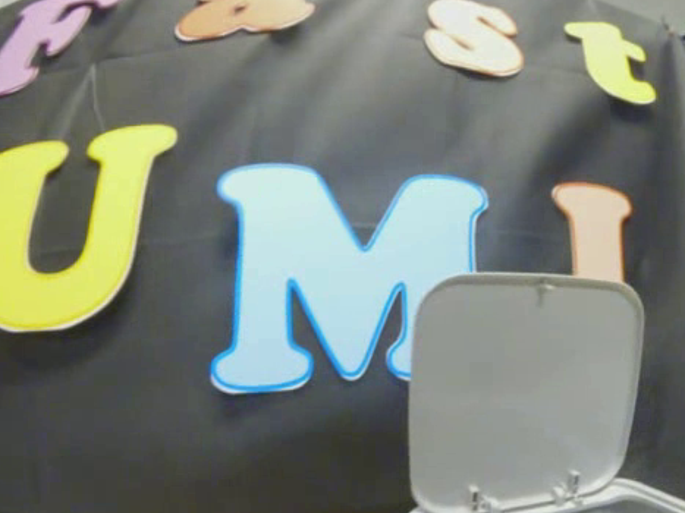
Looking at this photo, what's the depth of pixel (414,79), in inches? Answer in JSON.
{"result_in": 31.1}

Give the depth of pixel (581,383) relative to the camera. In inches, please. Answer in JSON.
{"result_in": 13.8}

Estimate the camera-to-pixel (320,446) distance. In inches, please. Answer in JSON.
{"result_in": 21.6}

